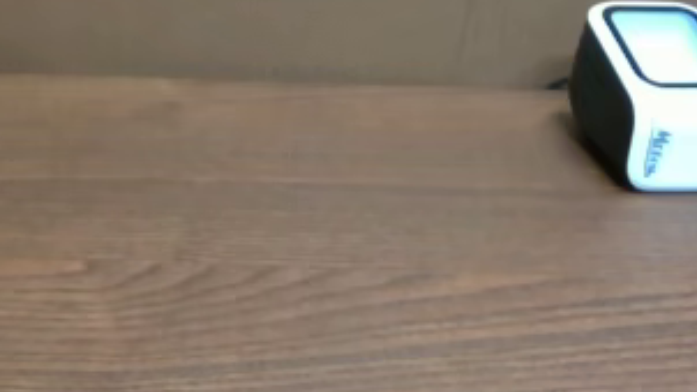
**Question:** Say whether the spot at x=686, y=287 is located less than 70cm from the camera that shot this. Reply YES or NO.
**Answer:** YES

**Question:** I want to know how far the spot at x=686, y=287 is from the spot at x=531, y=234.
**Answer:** The direct distance between the spot at x=686, y=287 and the spot at x=531, y=234 works out to 8.2cm.

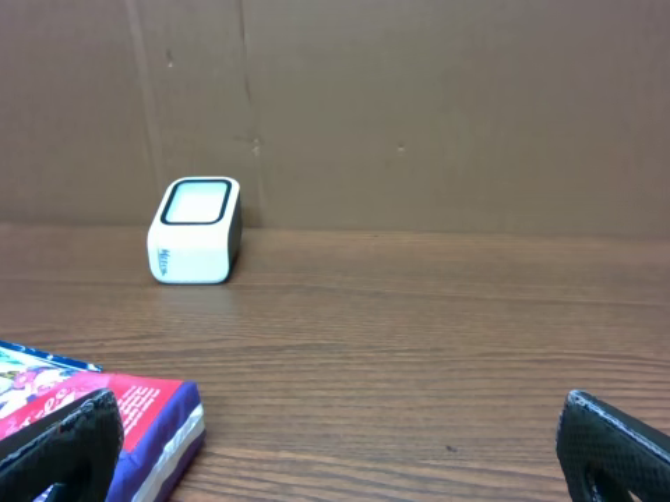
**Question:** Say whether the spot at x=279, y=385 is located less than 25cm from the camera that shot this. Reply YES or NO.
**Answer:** NO

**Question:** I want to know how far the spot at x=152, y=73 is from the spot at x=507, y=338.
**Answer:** The direct distance between the spot at x=152, y=73 and the spot at x=507, y=338 works out to 52.4cm.

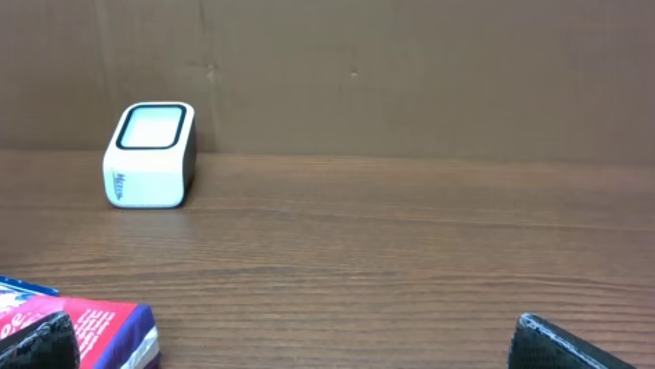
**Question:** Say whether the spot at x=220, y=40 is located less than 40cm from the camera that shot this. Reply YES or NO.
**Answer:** NO

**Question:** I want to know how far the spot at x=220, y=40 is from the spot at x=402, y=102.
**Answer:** The direct distance between the spot at x=220, y=40 and the spot at x=402, y=102 works out to 25.4cm.

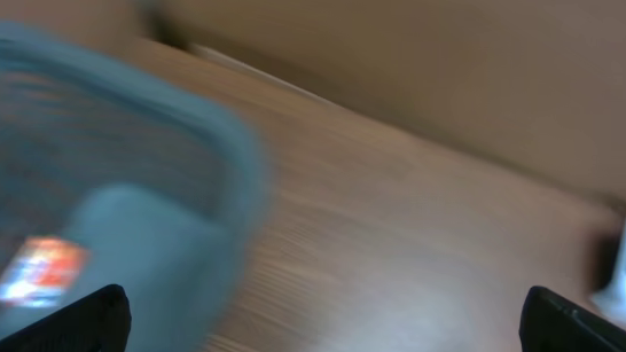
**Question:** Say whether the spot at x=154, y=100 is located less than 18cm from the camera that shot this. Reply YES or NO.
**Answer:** NO

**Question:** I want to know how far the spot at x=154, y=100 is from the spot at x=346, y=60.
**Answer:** The direct distance between the spot at x=154, y=100 and the spot at x=346, y=60 works out to 30.3cm.

